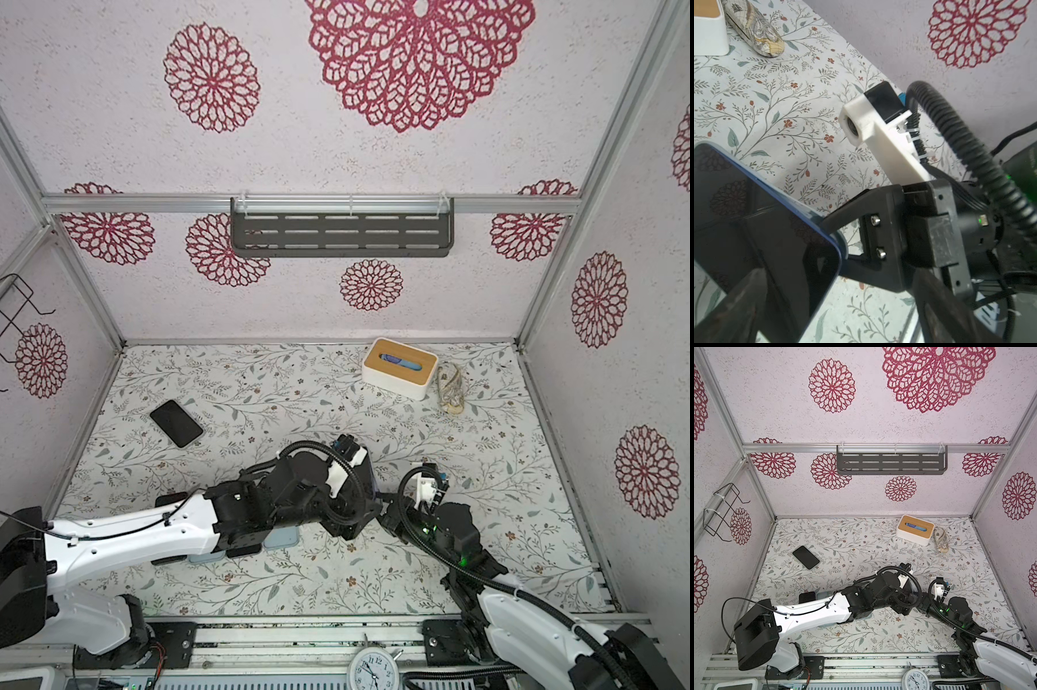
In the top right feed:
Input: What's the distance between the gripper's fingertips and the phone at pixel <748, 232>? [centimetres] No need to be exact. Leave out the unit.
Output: 8
